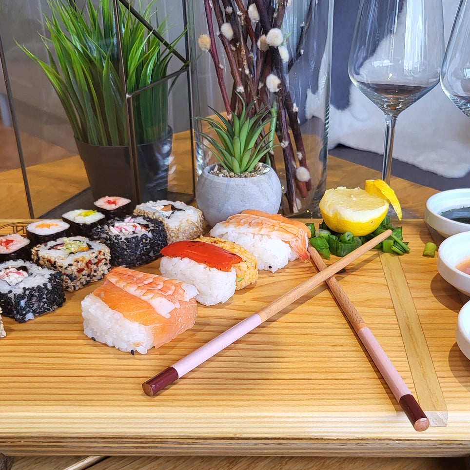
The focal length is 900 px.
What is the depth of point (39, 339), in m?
0.606
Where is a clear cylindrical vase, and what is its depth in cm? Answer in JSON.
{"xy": [263, 33], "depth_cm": 71.0}
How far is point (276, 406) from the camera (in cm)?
54.6
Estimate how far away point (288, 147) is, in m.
0.777
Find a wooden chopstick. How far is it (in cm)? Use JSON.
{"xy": [253, 321], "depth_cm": 59.9}
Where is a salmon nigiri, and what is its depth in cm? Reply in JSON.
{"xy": [138, 310], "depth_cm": 58.6}
